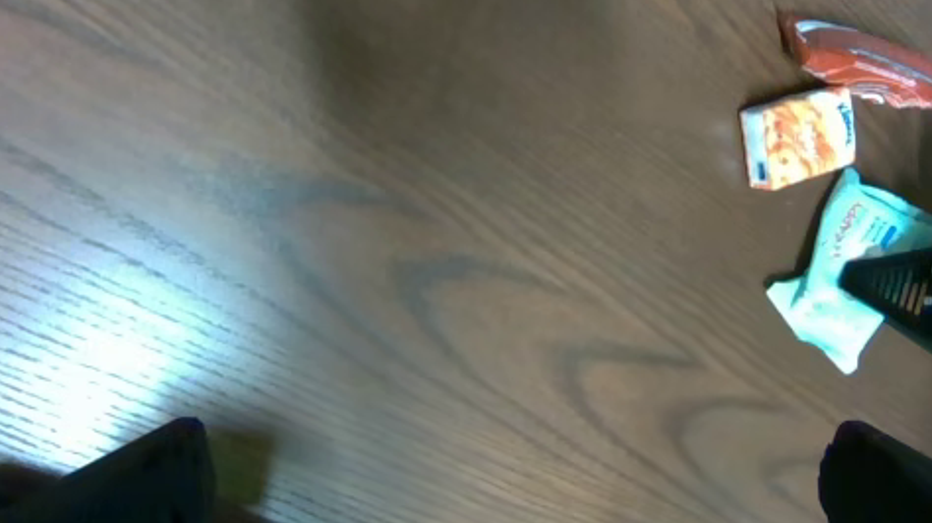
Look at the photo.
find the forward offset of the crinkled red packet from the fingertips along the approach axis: 36.4 cm
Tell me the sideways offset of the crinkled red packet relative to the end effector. right by 23.1 cm
